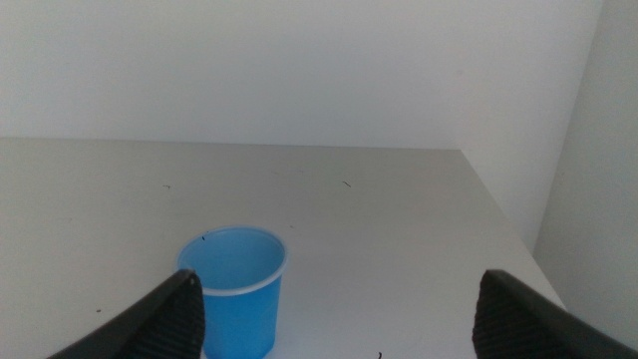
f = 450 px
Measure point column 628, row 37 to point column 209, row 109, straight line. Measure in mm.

521

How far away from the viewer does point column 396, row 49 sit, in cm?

58.9

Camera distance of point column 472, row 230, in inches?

17.8

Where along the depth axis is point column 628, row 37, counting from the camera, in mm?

518

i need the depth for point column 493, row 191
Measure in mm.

691

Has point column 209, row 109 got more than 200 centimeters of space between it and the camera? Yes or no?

no

